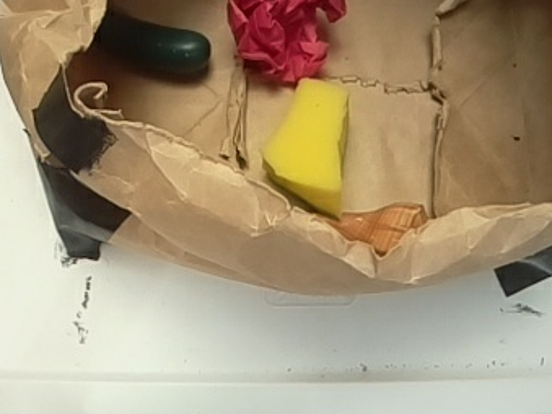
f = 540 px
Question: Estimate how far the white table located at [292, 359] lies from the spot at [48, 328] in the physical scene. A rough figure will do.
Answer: Roughly 13 cm.

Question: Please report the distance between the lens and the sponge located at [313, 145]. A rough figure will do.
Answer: Around 27 cm.

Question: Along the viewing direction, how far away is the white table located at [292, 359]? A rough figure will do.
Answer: The depth is 28 cm.

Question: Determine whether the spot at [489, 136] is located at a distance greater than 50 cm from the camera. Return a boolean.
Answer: false

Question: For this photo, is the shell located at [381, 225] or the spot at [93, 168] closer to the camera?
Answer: Closer: the spot at [93, 168]

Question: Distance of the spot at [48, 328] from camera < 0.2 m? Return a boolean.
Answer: false

